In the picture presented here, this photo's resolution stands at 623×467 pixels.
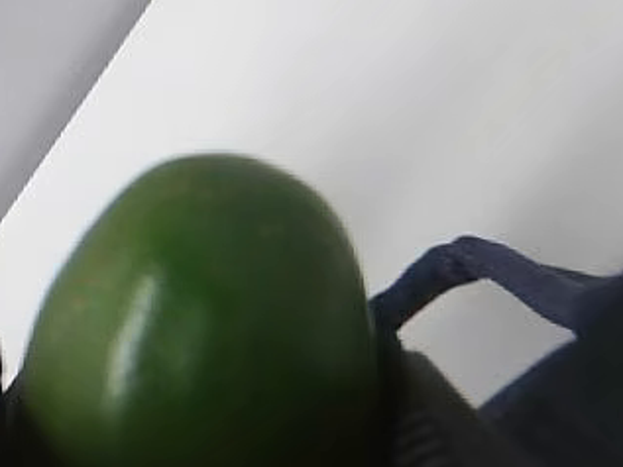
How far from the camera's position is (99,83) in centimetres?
65.8

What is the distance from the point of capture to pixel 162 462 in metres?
0.095

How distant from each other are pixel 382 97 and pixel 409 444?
0.430 metres

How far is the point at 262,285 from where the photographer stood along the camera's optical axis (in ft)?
0.317

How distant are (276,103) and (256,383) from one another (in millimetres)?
475

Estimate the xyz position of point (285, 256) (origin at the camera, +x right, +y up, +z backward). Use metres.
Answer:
(-0.003, -0.002, -0.099)

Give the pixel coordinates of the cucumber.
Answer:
(205, 365)

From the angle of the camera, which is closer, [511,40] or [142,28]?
[511,40]

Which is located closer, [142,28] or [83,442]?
[83,442]

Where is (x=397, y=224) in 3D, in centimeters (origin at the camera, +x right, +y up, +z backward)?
(4.2, 0.4, -48.2)

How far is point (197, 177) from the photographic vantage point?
10.2cm

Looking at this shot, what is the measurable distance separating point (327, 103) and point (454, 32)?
0.258ft

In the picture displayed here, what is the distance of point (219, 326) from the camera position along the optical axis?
0.094 meters

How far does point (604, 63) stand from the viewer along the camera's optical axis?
45.1 cm

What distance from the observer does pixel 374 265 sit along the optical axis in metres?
0.480

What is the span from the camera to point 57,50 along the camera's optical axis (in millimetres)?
630

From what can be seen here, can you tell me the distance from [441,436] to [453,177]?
0.385 meters

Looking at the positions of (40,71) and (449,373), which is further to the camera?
(40,71)
